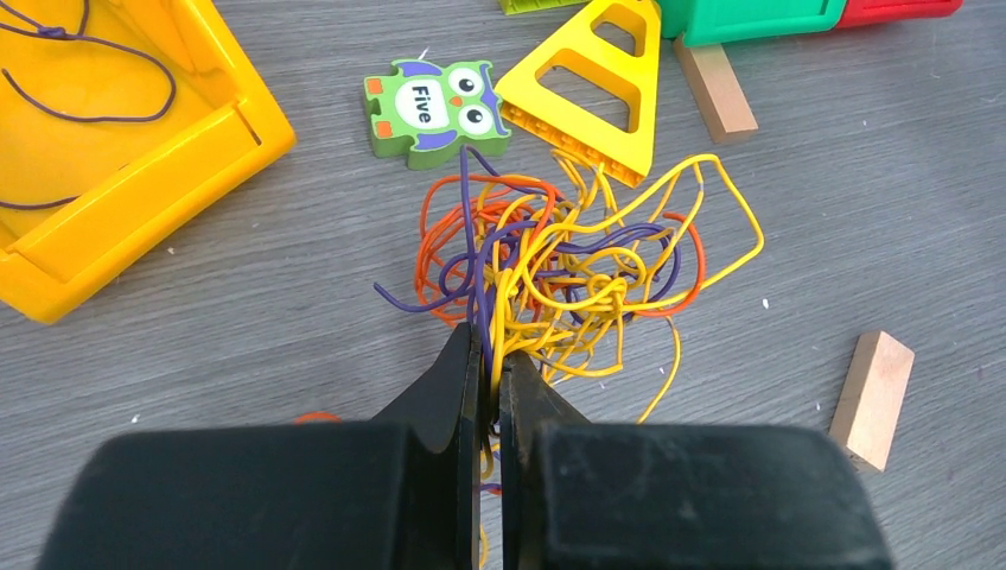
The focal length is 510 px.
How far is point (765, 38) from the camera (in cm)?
35.7
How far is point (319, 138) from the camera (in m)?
0.259
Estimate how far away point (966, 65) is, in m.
0.401
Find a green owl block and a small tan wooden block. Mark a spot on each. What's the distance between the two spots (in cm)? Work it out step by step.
Green owl block: pixel (434, 103), depth: about 25.9 cm
Small tan wooden block: pixel (864, 422), depth: about 26.6 cm
Gap in the image plane: about 27.7 cm
Depth gap = 26.6 - 25.9 = 0.7 cm
Distance = sqrt(gap in the image plane^2 + depth gap^2) = sqrt(27.7^2 + 0.7^2) = 27.7 cm
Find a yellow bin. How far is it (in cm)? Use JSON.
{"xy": [148, 171], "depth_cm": 19.3}
